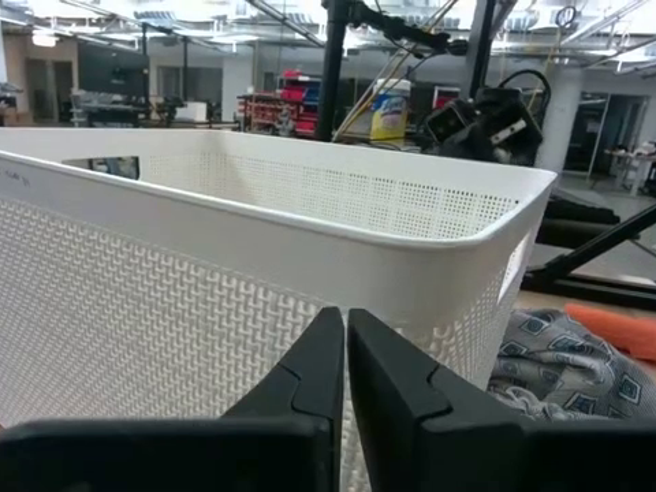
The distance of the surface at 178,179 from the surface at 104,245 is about 9.2 inches.
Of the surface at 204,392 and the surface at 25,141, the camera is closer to the surface at 204,392.
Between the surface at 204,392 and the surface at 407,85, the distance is 44.3 inches.
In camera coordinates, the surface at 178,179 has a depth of 15.5 inches.
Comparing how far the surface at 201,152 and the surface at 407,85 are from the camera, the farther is the surface at 407,85.
